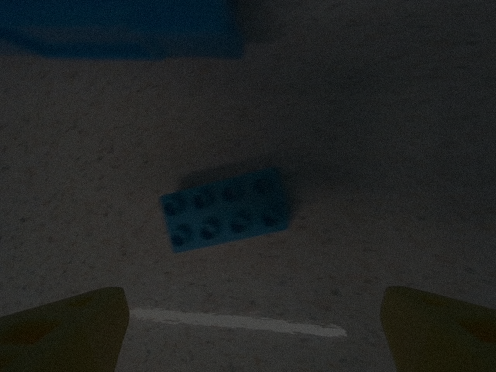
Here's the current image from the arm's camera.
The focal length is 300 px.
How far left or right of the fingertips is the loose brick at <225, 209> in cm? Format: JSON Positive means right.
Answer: {"right_cm": -1.3}
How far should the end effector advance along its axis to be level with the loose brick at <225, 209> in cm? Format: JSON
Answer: {"value_cm": 6.5}
